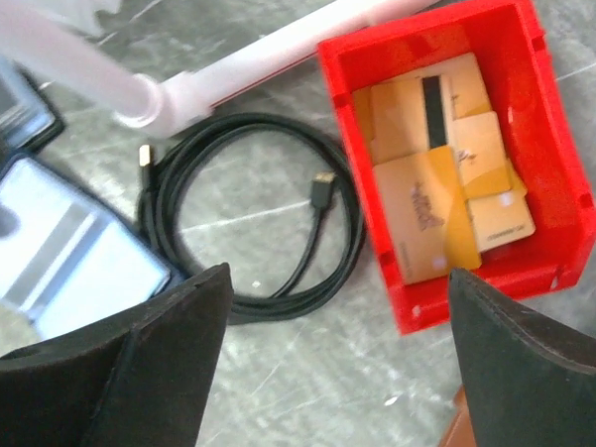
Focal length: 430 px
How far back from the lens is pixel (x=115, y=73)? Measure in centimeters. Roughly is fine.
24 centimeters, roughly.
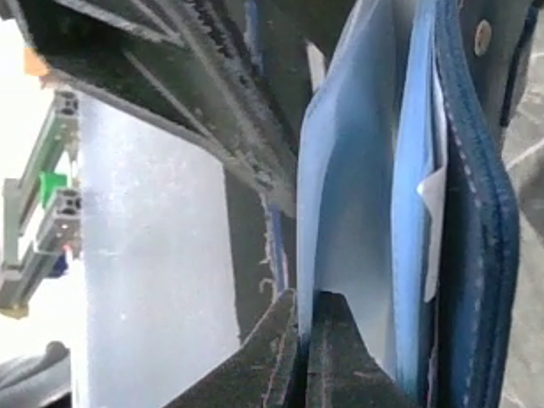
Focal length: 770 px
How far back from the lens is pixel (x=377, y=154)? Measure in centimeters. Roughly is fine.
13 centimeters, roughly.
